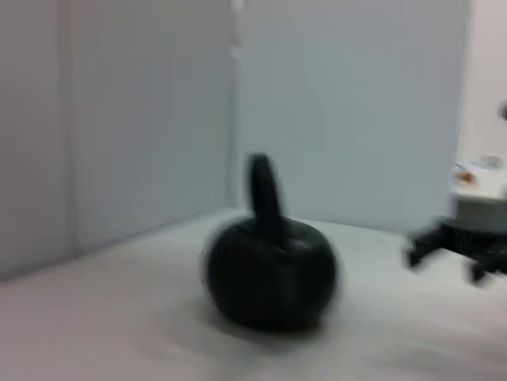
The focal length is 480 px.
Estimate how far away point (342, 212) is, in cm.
87.1
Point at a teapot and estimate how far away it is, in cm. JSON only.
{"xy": [271, 274], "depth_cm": 40.7}
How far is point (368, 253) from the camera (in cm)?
70.6
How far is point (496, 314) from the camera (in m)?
0.512
